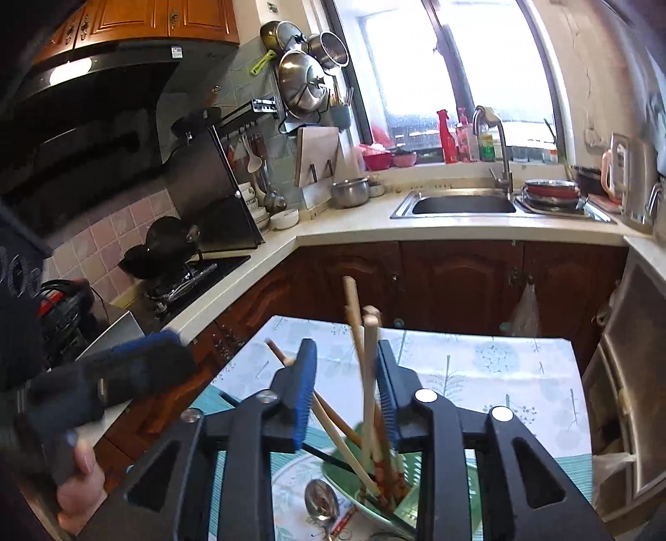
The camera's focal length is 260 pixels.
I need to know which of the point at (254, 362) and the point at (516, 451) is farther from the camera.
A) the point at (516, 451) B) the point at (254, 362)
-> B) the point at (254, 362)
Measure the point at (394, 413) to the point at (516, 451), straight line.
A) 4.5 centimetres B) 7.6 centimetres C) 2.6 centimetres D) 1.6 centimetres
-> A) 4.5 centimetres
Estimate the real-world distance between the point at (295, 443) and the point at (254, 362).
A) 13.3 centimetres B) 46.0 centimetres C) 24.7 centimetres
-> B) 46.0 centimetres
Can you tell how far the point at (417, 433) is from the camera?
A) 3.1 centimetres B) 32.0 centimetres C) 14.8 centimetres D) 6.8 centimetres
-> D) 6.8 centimetres
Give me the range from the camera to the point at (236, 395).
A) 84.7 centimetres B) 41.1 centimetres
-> B) 41.1 centimetres
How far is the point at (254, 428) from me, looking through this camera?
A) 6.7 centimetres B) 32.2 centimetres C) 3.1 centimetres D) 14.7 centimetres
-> A) 6.7 centimetres
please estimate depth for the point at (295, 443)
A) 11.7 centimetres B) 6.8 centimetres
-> B) 6.8 centimetres
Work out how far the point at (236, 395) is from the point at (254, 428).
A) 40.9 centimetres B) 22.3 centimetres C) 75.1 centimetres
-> A) 40.9 centimetres
